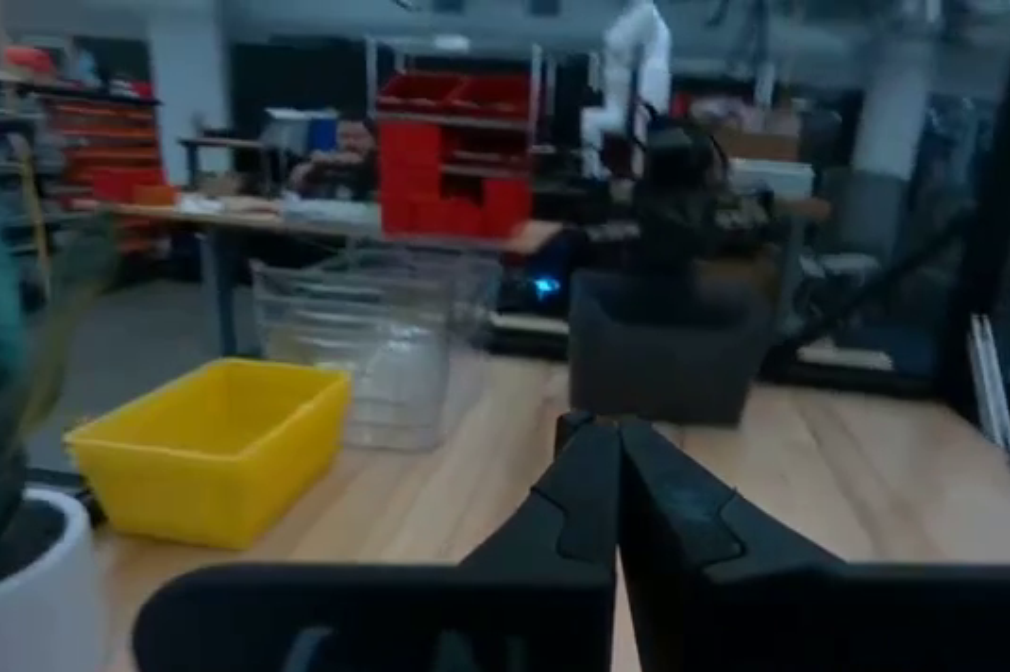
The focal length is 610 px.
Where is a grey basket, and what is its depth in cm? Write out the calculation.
Pixel: (669, 336)
Opposite edges: (570, 343), (761, 355)
Span in the image = √((761 − 570)² + (355 − 343)²) = 191 px
Real span ≈ 18.1 cm
Distance from the camera = focal length × real span ÷ span in the image = 610 × 18.1 ÷ 191 = 57.8 cm
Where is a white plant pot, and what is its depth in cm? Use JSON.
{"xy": [31, 620], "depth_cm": 25.8}
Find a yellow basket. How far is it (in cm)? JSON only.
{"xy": [233, 470], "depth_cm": 36.3}
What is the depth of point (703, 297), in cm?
62.4
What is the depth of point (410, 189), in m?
2.097
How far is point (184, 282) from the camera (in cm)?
380.9
